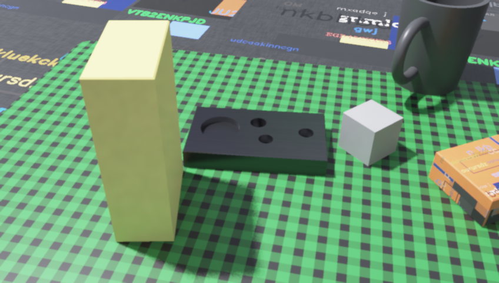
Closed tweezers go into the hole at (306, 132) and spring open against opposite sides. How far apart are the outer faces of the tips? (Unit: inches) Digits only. 0.5
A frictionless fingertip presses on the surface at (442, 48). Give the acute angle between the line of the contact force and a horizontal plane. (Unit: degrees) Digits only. 3
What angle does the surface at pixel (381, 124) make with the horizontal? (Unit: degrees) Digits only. 0
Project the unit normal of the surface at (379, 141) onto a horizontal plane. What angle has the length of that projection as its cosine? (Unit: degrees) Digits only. 0
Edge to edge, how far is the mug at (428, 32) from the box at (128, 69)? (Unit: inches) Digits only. 7.6
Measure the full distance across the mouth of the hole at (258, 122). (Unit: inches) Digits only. 0.5
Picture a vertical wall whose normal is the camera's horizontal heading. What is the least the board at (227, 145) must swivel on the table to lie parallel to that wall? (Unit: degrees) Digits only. 5
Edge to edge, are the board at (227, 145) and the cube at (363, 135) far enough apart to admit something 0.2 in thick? Yes.
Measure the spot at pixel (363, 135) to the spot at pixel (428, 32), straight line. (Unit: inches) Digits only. 5.0
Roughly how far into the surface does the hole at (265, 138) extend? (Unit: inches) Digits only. 0.3
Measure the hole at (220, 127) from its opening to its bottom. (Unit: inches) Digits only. 0.2
